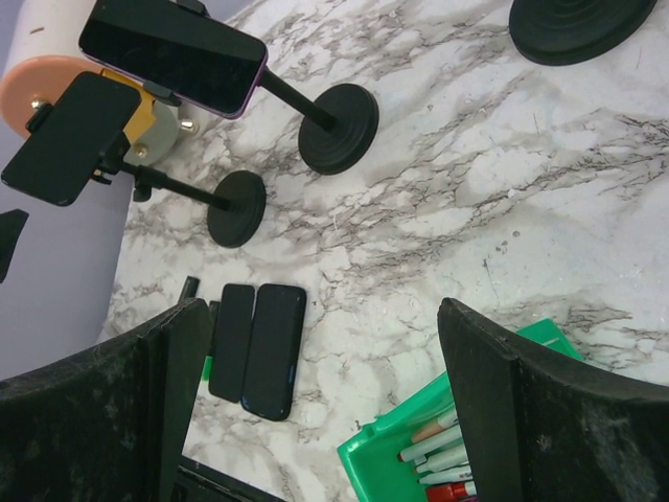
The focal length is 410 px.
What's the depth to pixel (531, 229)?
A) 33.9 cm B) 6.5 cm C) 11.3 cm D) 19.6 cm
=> A) 33.9 cm
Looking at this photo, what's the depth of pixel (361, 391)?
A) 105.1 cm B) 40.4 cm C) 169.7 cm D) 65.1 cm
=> B) 40.4 cm
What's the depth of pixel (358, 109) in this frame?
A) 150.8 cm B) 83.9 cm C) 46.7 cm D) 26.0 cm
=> C) 46.7 cm
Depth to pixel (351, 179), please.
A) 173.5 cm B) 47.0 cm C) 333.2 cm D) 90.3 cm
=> B) 47.0 cm
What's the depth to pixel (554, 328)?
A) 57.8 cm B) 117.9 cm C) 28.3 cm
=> C) 28.3 cm
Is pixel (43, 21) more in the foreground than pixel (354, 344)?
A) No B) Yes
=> A) No
